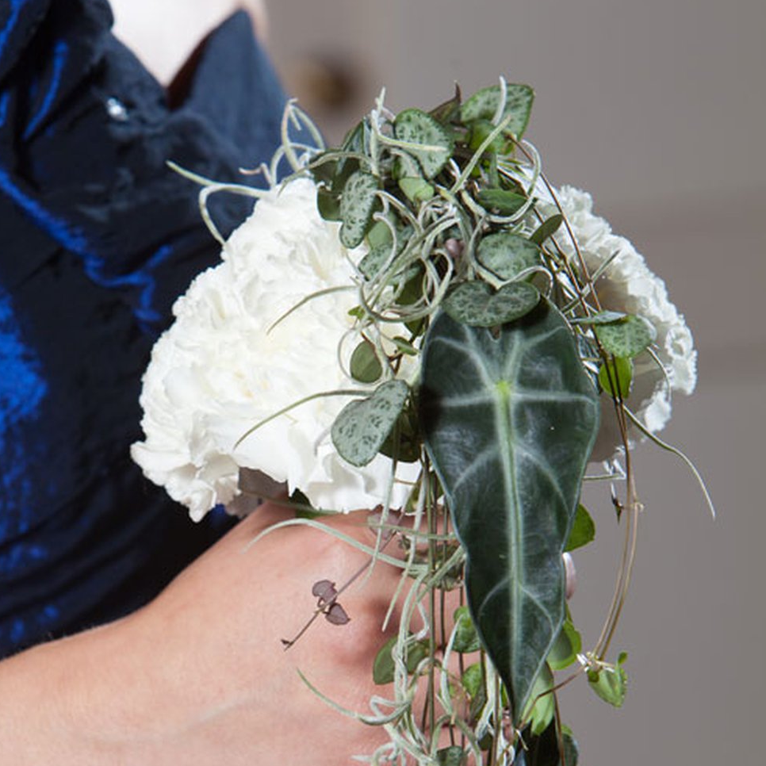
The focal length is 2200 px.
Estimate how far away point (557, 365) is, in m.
0.516
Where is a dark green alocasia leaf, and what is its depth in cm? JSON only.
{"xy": [510, 473], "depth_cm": 50.8}
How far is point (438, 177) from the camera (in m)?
0.541
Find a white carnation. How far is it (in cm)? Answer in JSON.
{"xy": [262, 367], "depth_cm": 57.9}
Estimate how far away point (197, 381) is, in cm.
59.3
